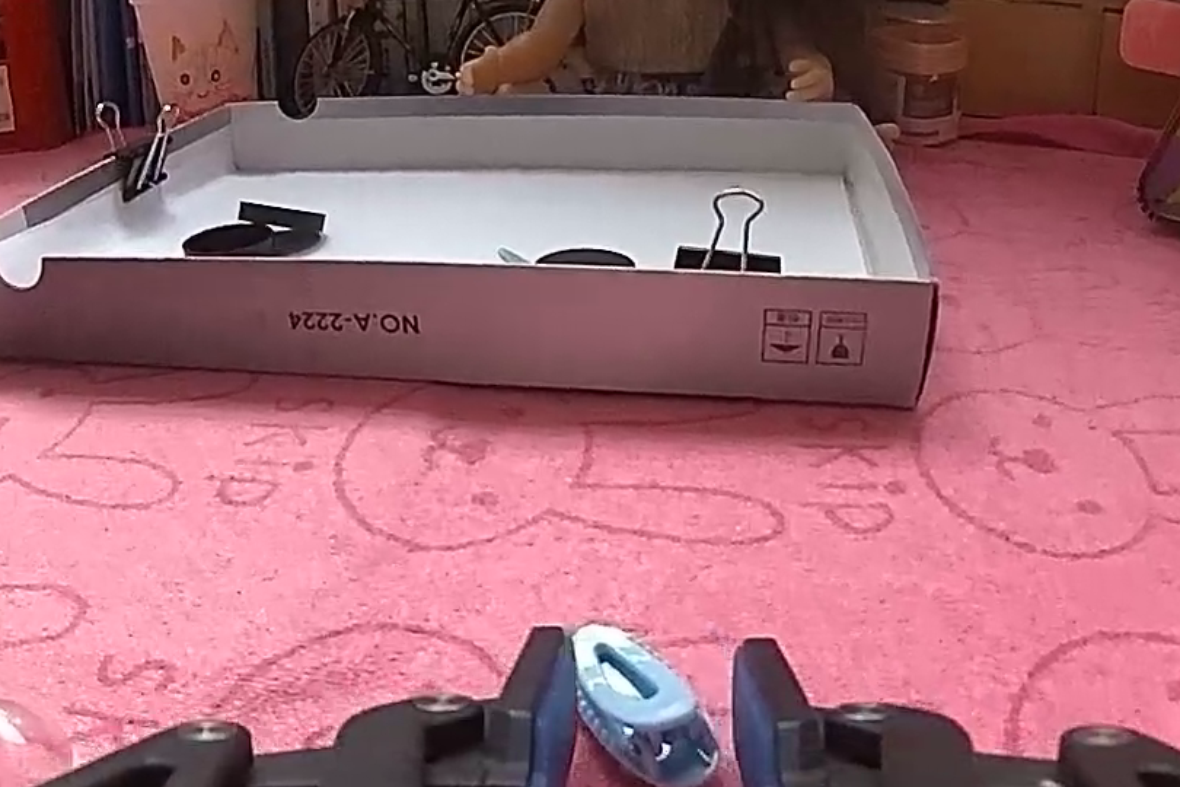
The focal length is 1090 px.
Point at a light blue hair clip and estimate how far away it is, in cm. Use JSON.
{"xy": [640, 713], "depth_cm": 14.8}
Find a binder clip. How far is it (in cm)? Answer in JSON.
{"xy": [139, 161], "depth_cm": 39.9}
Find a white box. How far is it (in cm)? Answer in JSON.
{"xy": [430, 187], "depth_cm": 45.8}
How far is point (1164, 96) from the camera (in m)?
0.552
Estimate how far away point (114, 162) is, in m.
0.389
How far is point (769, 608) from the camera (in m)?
0.206
